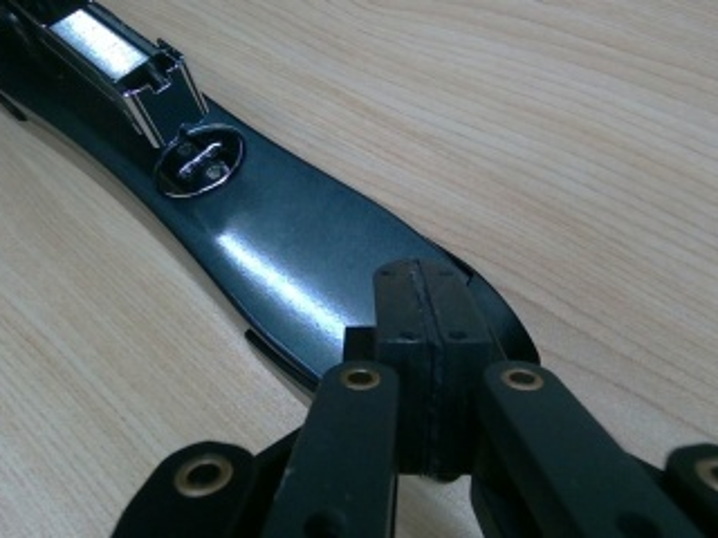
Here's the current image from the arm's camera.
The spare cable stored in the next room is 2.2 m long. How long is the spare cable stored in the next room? 2.2 m
Is the spot at [510, 70] farther from the camera than the round anvil plate near [200, 158], or is it the other way around? the spot at [510, 70]
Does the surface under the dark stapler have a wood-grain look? Yes, it does
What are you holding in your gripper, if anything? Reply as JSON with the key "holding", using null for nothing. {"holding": null}
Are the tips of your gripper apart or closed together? Closed together
What distance separates the spot at [189, 30] from the camera? about 201 millimetres
